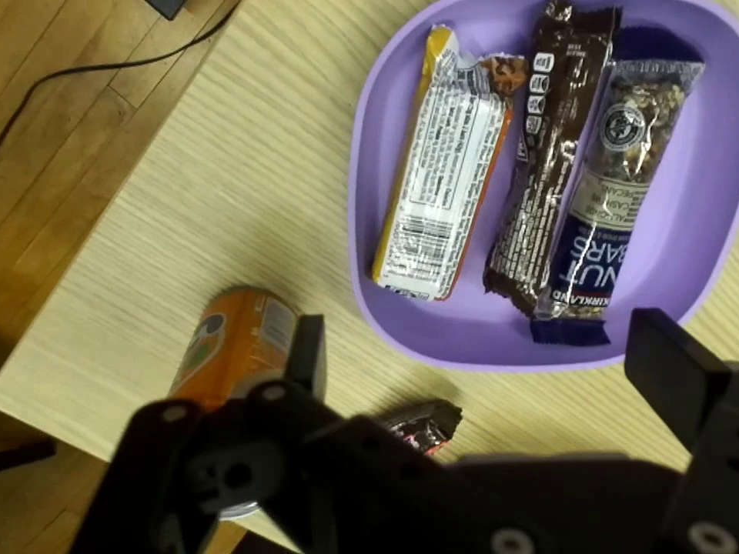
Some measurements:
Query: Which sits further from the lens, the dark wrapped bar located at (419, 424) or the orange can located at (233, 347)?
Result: the dark wrapped bar
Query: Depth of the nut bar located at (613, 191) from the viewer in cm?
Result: 25.8 cm
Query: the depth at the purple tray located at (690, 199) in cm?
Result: 28.3 cm
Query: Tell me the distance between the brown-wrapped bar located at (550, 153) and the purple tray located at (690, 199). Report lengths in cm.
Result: 9.5 cm
